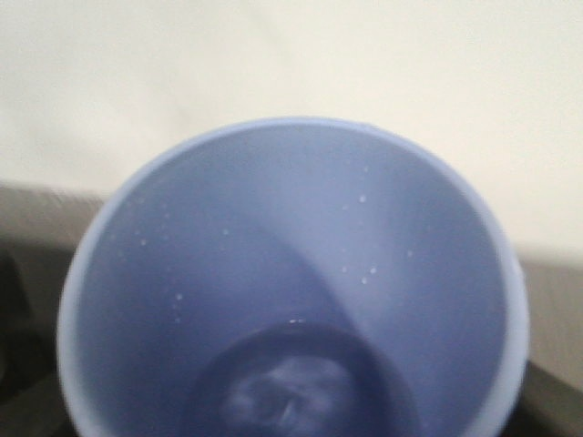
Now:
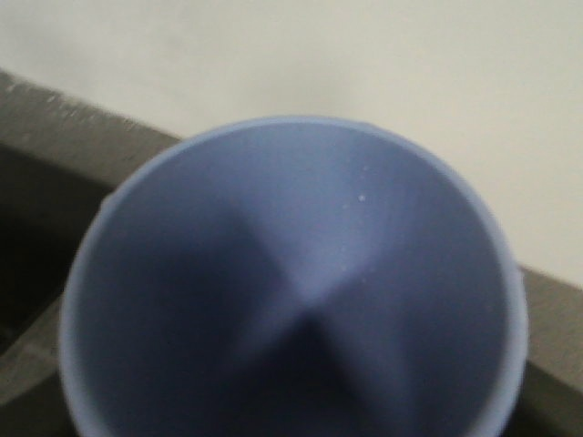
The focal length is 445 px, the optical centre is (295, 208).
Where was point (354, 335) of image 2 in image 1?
on the gripper
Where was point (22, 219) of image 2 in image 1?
hidden
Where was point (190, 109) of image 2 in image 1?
hidden
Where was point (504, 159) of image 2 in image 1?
[484, 160]
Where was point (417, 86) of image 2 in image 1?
[388, 117]
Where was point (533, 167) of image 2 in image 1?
[512, 160]
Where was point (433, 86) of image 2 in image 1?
[401, 112]
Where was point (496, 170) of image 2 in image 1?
[480, 172]
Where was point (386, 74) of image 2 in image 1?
[359, 113]
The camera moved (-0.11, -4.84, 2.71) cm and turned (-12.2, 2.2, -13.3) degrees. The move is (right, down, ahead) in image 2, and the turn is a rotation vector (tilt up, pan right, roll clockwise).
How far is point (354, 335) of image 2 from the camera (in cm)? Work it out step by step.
Same point in image 1: it moves with the camera, so can't triangulate
Depth ~ 9.4 cm
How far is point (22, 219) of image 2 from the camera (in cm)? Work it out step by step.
Same point in image 1: hidden, so can't triangulate
Depth ~ 31.0 cm
